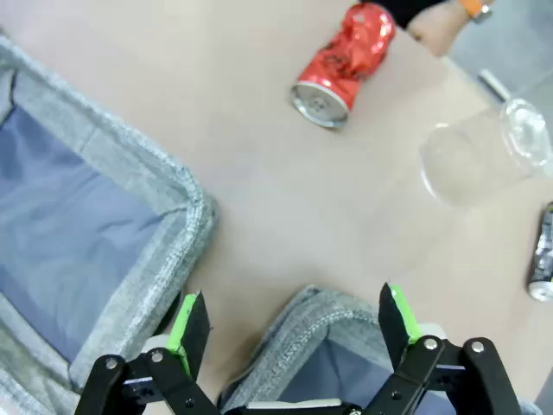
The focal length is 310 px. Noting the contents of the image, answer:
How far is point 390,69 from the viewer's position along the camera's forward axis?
28.7 centimetres

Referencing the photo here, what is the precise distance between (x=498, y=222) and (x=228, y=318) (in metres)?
0.288

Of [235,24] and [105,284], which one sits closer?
[105,284]

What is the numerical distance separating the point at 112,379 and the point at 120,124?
0.138 m

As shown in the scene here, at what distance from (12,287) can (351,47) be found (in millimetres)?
369

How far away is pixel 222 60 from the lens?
10.50 inches

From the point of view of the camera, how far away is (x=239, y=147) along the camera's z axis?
0.847 ft

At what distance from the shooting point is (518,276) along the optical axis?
0.279 m

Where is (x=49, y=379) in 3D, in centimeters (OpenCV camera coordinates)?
(-18.7, 13.7, 18.7)

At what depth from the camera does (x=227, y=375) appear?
0.763 ft

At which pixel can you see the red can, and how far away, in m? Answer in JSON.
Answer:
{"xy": [343, 60], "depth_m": 0.232}

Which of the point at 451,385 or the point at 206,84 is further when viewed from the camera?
the point at 206,84

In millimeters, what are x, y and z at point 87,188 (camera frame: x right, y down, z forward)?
(-157, -20, 233)

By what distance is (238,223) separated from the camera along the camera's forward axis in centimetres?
25.0

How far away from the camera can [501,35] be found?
3.537 feet

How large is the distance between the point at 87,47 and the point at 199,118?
0.513 ft

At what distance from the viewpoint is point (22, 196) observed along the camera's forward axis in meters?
0.223

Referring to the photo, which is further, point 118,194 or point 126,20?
point 126,20
